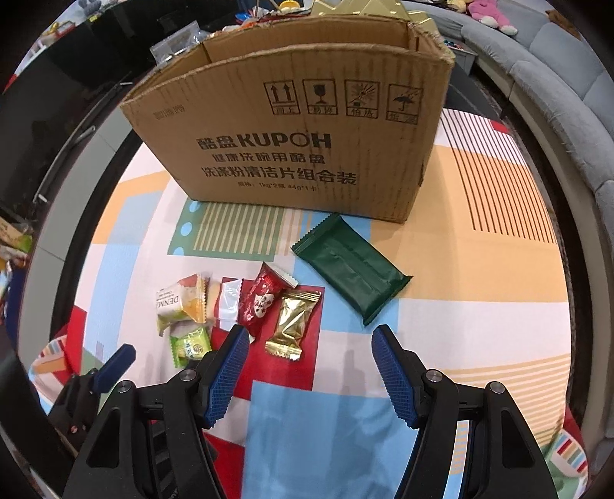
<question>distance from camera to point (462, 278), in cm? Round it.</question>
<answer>18 cm.</answer>
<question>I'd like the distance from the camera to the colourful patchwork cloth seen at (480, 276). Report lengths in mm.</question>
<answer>175 mm.</answer>
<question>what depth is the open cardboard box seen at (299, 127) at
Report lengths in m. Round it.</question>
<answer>0.12 m.</answer>
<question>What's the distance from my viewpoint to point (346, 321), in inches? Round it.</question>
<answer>7 in.</answer>
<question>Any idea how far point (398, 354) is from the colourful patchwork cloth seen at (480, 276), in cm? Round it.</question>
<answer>14 cm.</answer>
